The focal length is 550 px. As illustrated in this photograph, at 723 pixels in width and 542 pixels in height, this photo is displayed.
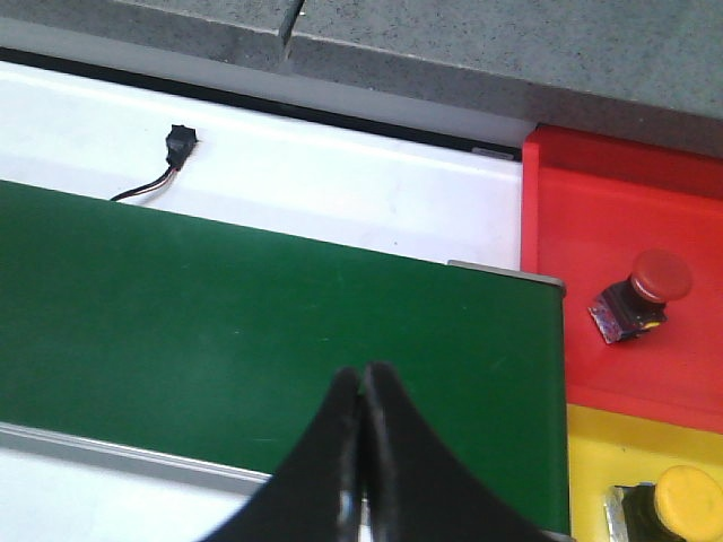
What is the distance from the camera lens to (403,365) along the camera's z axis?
1.067 feet

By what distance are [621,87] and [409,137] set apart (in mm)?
181

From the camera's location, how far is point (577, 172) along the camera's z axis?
1.670ft

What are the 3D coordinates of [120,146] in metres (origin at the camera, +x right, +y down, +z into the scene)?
(-0.206, -0.097, 0.486)

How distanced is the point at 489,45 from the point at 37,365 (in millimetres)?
394

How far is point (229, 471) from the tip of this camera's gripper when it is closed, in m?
0.201

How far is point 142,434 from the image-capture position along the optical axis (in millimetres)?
292

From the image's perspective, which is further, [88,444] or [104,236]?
[104,236]

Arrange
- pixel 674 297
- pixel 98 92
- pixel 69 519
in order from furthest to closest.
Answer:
pixel 98 92 > pixel 674 297 > pixel 69 519

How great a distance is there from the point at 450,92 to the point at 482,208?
0.335ft

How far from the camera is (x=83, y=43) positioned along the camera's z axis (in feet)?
1.636

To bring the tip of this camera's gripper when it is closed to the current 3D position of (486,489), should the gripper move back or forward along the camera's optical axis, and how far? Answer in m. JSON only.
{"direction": "back", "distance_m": 0.046}

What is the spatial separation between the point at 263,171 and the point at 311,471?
430 millimetres

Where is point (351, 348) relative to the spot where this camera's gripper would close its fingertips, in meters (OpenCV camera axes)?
(-0.006, 0.021, 0.211)

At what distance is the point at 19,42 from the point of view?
51.2 cm

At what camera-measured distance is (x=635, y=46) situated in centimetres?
47.2

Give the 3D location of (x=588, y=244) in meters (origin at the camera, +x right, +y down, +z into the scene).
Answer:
(0.194, -0.011, 0.472)

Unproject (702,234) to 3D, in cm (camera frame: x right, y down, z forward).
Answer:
(29.9, -2.1, 48.8)

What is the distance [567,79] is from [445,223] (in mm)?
146

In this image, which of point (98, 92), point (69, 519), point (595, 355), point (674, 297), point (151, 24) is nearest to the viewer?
point (69, 519)

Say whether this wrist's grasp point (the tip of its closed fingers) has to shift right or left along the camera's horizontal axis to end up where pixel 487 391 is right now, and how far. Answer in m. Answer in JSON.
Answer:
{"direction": "right", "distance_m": 0.072}

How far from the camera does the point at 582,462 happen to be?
37.2 centimetres

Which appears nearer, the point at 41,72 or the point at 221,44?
the point at 221,44

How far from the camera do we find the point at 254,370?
31.6 centimetres

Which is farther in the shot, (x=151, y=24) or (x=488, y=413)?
(x=151, y=24)

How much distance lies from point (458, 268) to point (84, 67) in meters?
0.408

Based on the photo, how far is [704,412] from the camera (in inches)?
14.38
